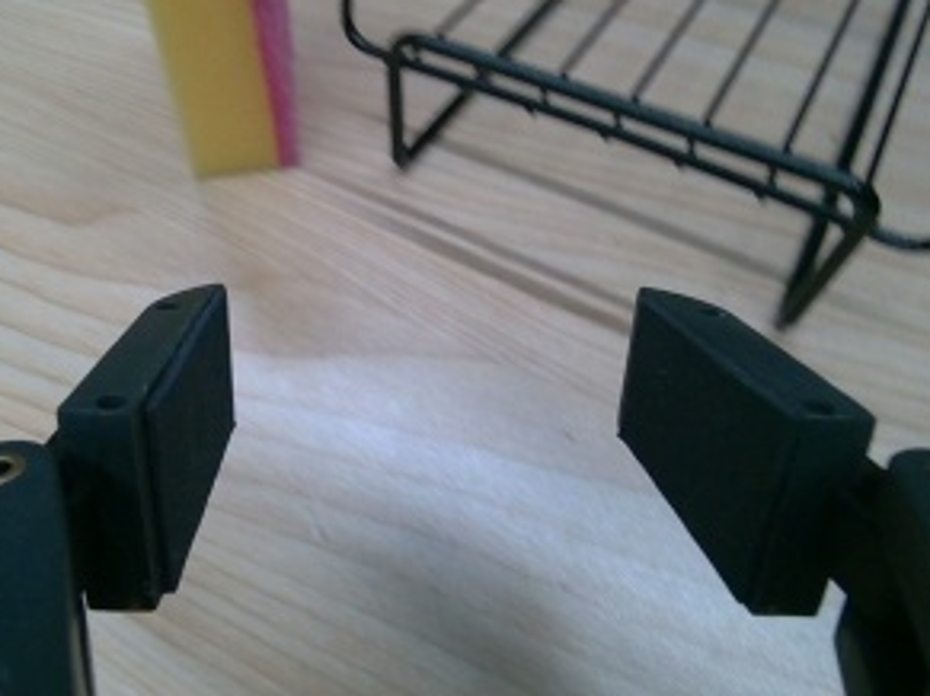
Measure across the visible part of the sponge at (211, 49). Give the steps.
Real span ≈ 3.1 cm
Edges: (162, 54), (289, 42)
Span in pixels = √((289 − 162)² + (54 − 42)²) = 128 px
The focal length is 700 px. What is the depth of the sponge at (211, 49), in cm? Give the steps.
Depth = focal length × real span / span in pixels = 700 × 3.1 / 128 = 17.0 cm
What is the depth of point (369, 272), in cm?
17.9
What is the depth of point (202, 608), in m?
0.132
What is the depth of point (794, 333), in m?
0.164
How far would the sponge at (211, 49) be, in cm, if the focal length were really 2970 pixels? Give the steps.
Depth = focal length × real span / span in pixels = 2970 × 3.1 / 128 = 71.9 cm
